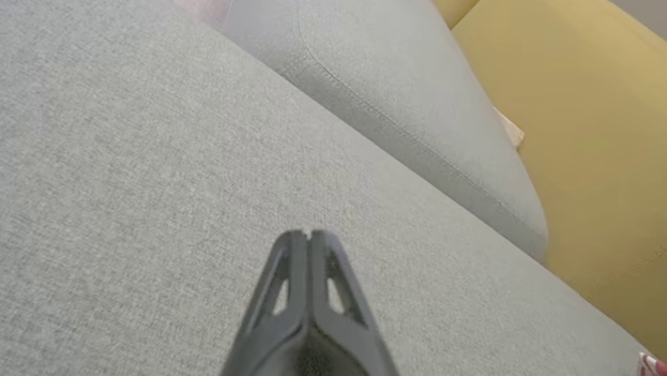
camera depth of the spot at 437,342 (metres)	0.30
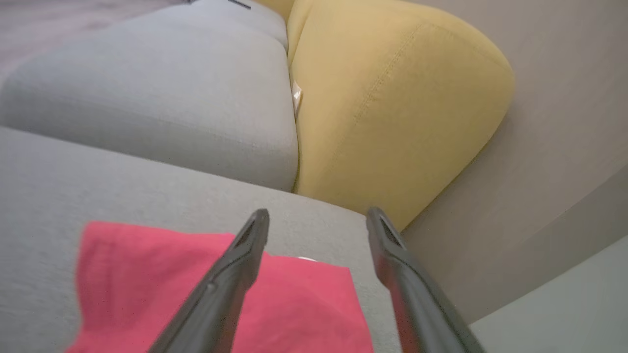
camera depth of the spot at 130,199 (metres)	0.26
